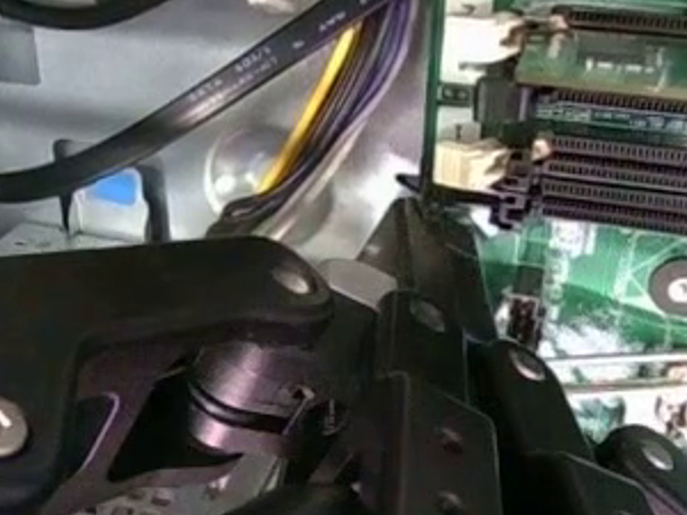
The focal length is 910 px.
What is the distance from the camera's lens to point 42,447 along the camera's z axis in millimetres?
71

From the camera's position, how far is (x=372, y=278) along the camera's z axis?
13.2 cm

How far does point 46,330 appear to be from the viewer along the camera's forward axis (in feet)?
0.275

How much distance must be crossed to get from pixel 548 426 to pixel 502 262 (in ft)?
0.219

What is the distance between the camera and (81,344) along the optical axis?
0.085 meters

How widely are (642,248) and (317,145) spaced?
0.203 feet

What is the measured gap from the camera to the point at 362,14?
0.146m

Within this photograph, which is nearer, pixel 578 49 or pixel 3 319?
pixel 3 319

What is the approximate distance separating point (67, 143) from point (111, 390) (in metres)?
0.122

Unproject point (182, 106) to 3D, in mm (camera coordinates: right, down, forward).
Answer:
(-28, -26, 158)

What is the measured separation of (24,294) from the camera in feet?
0.287

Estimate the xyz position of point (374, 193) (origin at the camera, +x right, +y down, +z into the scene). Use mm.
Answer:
(6, -13, 186)

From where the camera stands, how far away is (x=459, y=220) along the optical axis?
0.156 meters

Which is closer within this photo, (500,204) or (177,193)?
(500,204)

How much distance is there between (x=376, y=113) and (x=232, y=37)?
1.26 inches

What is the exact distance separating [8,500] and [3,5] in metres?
0.146

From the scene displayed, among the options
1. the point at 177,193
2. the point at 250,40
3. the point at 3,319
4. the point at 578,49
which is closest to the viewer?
the point at 3,319

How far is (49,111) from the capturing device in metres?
0.200

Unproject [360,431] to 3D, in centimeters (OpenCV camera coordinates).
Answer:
(0.2, 1.9, 9.8)

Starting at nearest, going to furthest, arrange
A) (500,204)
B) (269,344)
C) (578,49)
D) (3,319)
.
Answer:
(3,319), (269,344), (578,49), (500,204)

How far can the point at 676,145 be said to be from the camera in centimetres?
15.2

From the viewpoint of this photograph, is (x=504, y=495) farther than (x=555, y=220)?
No
